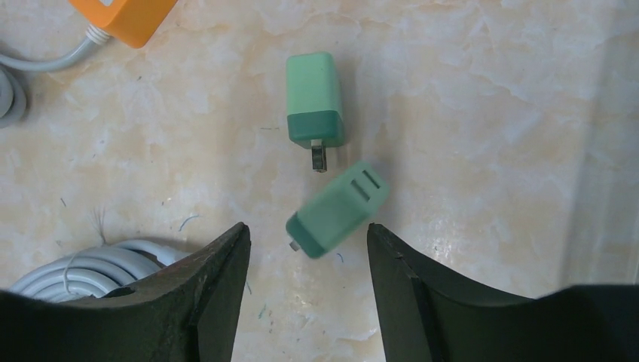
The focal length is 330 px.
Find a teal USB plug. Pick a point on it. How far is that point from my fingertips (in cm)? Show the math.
Where the fingertips would meet: pixel (311, 228), depth ≈ 14.9 cm
Teal USB plug: pixel (313, 96), depth ≈ 16.7 cm
Ahead = object depth - fingertip depth = 16.7 - 14.9 = 1.8 cm
Right of the fingertips ≈ 0.1 cm
Down from the fingertips ≈ -6.5 cm
Straight-line distance = √(ahead² + right² + down²) = √(1.8² + 0.1² + (-6.5)²) = 6.7 cm
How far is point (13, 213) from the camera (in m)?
0.25
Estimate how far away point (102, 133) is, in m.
0.23
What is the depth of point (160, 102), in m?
0.23
